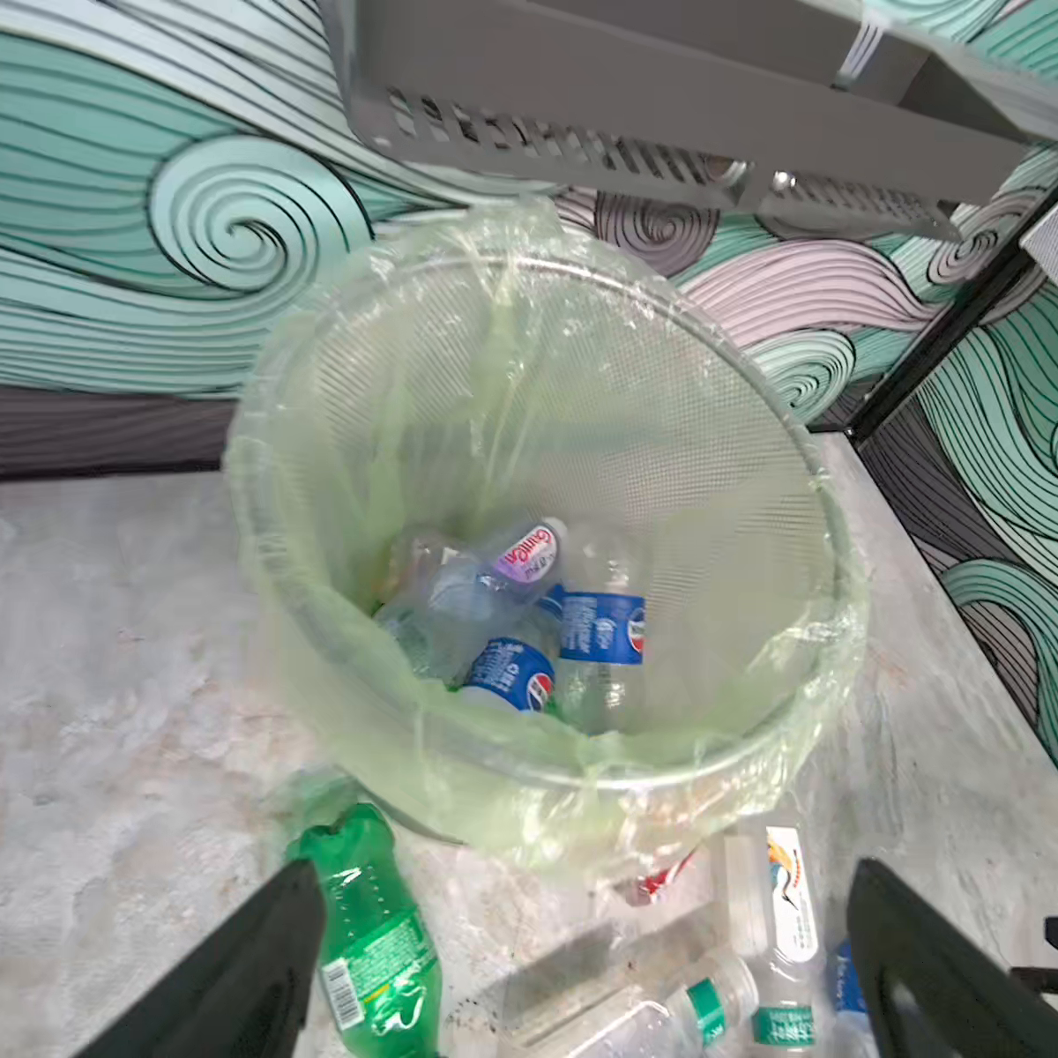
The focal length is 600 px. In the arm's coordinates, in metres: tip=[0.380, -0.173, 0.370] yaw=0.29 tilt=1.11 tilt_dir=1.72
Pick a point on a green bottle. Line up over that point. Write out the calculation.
Green bottle: pixel (382, 979)
Spot straight below the gripper: (423, 974)
Offset right in the image ~ -0.021 m
Offset up in the image ~ -0.002 m
Image right, in the arm's axes = (cos(yaw), sin(yaw)) = (cos(0.29), sin(0.29)) = (0.958, 0.286)
Image up, in the arm's axes = (-sin(yaw), cos(yaw)) = (-0.286, 0.958)
Move = offset right * image right + offset up * image up = -0.021 * (0.958, 0.286) + (-0.002) * (-0.286, 0.958) = (-0.020, -0.008) m
Goal = tip + move = (0.380, -0.173) + (-0.020, -0.008) = (0.360, -0.181) m
Length of the move = sqrt((-0.020)**2 + (-0.008)**2) = 0.022 m
Lined up before moving (within 0.02 m)? 0.022 >= 0.02, so no
